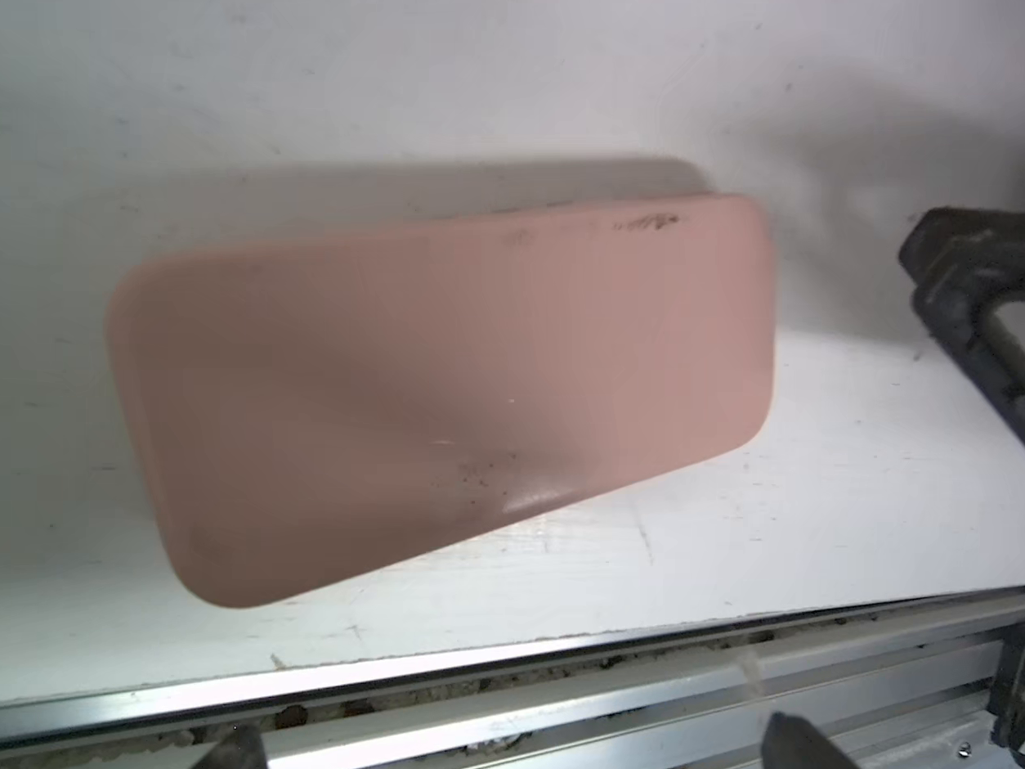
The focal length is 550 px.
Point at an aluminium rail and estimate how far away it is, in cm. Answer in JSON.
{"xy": [514, 698], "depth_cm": 19.1}
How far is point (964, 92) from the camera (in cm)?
21.3
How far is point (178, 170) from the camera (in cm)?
12.2
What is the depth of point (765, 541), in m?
0.22
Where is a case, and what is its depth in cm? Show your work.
Location: (436, 393)
Opposite edges: (135, 455), (775, 265)
Span in pixels = sqrt((775 - 135)^2 + (455 - 265)^2) = 668 px
True span ≈ 16.6 cm
Distance = focal length * true span / span in pixels = 550 * 16.6 / 668 = 13.7 cm
